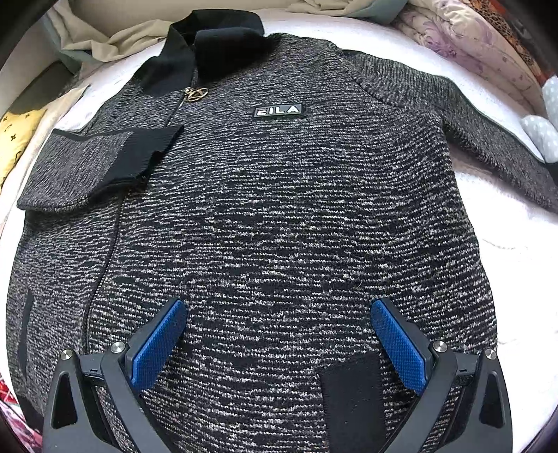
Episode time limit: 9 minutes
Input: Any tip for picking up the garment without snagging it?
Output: Pinch the fabric gently, avoid the zipper
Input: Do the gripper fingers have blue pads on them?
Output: Yes, both do
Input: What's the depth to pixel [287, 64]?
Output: 20.0 cm.
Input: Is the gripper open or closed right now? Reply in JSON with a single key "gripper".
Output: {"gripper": "open"}
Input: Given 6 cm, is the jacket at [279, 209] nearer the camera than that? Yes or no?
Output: No.
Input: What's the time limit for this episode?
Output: The episode time limit is 9 minutes.
